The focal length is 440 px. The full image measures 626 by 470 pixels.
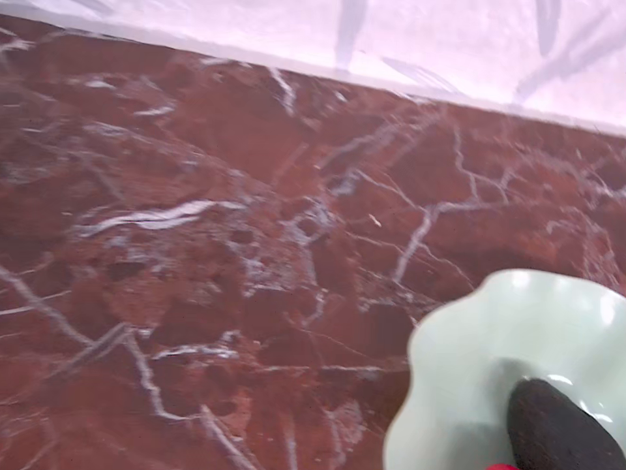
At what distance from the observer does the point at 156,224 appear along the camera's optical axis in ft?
1.196

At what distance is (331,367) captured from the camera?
31.3cm

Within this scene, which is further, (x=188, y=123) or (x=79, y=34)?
(x=79, y=34)

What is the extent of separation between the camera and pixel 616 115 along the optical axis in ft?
1.614

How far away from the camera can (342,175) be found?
40.5cm

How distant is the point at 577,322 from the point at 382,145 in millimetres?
227

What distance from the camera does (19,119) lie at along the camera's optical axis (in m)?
0.409

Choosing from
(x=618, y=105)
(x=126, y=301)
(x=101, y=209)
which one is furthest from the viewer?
(x=618, y=105)

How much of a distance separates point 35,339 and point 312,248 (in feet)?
0.665

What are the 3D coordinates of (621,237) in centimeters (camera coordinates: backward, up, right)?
(-39.4, -0.3, 29.4)

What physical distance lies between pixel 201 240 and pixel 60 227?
106 mm

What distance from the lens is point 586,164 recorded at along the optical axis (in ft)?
1.437

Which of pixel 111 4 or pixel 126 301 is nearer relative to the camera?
pixel 126 301

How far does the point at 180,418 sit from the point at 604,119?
53.2 centimetres

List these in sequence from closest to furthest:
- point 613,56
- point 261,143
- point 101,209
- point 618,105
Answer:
point 101,209
point 261,143
point 613,56
point 618,105

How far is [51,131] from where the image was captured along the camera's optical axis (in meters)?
0.405

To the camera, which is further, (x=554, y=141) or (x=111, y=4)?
(x=111, y=4)

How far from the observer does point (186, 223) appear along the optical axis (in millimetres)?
368

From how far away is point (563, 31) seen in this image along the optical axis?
0.435m

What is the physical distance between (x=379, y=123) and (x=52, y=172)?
11.42 inches

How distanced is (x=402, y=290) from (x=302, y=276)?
81mm

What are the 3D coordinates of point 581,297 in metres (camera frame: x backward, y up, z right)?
(-0.289, -0.041, 0.188)

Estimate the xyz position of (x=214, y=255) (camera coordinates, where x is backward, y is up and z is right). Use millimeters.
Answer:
(-354, -17, -76)
